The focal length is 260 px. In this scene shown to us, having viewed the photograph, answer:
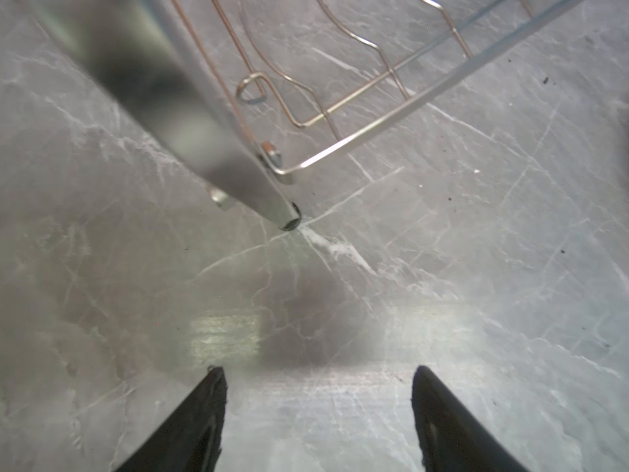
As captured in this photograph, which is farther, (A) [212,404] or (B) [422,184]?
(B) [422,184]

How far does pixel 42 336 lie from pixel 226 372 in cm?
10.7

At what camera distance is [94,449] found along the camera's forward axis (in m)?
0.153

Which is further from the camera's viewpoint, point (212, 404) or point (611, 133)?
point (611, 133)

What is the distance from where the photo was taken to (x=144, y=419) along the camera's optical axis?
15.4 cm

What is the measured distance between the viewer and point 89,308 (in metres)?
0.157

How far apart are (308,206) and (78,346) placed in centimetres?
15.3

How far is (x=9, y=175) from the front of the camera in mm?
162

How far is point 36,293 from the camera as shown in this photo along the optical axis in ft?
0.518

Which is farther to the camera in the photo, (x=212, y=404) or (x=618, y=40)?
(x=618, y=40)

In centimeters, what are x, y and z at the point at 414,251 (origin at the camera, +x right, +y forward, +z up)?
(6.0, 15.8, -0.9)

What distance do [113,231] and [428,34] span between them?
0.225m

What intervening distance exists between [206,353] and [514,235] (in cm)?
19.5

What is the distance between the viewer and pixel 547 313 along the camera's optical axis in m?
0.156

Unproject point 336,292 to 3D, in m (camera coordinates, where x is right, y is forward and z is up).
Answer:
(0.013, 0.157, -0.031)

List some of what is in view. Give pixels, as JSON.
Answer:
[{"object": "rack leg", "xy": [280, 204]}]

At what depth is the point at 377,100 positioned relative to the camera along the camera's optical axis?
16.3cm

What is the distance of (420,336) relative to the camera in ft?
0.509
